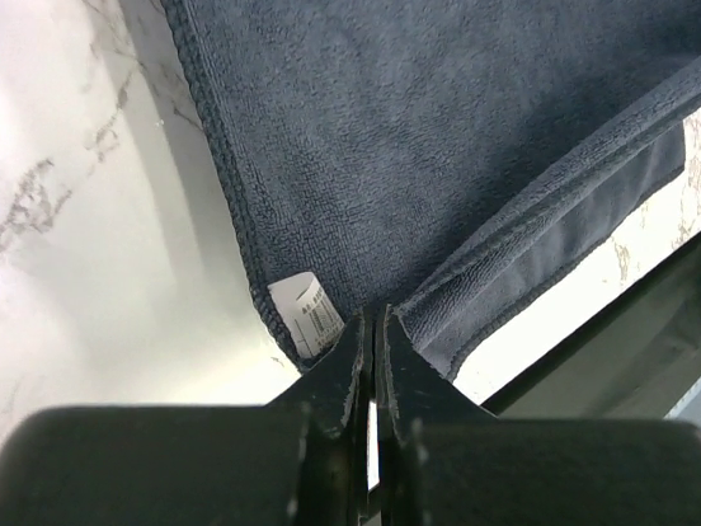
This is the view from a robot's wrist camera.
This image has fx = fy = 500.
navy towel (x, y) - column 448, row 118
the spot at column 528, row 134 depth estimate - 9 inches
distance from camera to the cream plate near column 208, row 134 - Can't see any cream plate
